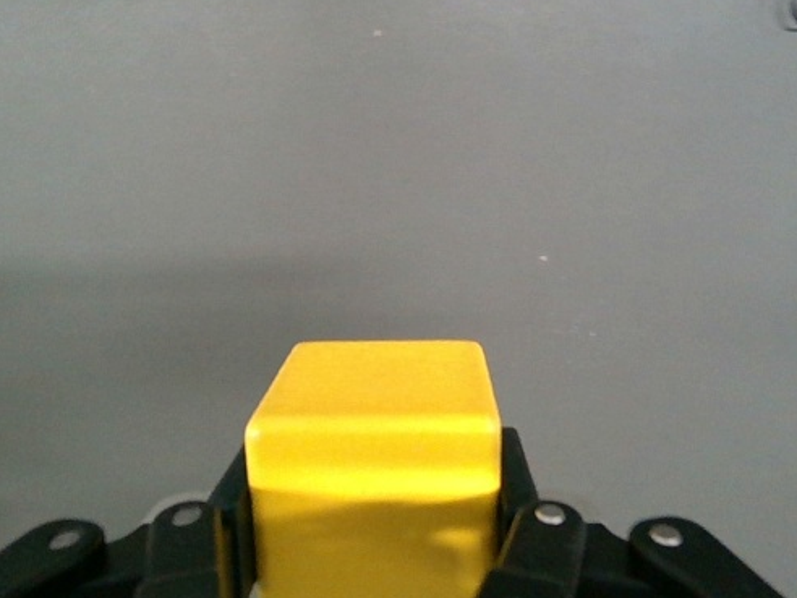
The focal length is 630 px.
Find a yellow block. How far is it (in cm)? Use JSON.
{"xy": [373, 438], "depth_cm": 11.4}
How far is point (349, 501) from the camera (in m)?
0.116
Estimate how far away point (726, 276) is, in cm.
55.4
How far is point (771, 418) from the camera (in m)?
0.591
